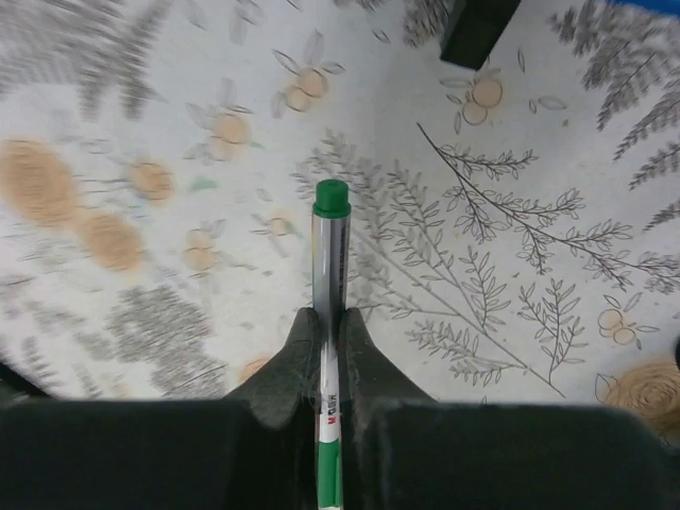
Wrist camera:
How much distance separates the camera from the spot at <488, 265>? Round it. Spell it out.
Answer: Eighteen centimetres
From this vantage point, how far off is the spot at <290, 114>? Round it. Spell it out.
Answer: Seventeen centimetres
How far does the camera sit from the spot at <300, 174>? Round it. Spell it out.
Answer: Eighteen centimetres
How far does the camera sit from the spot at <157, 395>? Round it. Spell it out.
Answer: Twenty-five centimetres
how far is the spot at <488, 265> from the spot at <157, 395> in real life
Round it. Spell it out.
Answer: Eighteen centimetres
